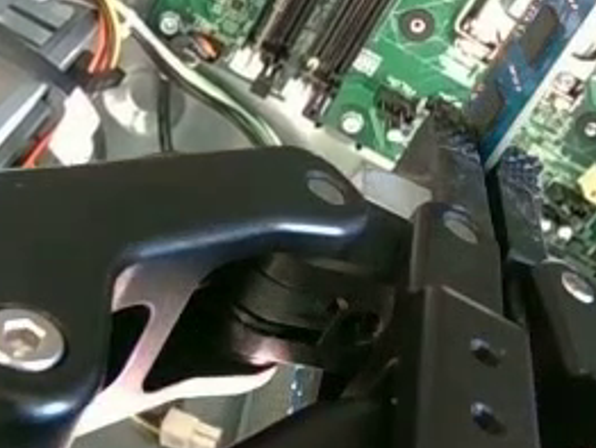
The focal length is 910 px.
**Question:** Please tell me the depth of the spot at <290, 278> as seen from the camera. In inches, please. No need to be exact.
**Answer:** About 4 in.

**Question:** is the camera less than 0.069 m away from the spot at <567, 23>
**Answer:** no

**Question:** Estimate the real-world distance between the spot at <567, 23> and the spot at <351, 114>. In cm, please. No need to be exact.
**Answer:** I'd say 17 cm.

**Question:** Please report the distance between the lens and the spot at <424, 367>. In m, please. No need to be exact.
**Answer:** About 0.08 m from the camera.

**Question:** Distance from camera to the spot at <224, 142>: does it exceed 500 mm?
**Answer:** no

